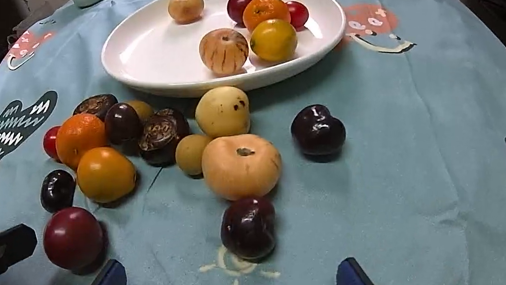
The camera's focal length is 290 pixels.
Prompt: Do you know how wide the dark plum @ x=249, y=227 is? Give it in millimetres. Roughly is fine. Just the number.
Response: 28

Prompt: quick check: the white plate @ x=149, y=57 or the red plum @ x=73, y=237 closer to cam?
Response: red plum

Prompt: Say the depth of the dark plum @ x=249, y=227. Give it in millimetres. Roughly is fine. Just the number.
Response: 141

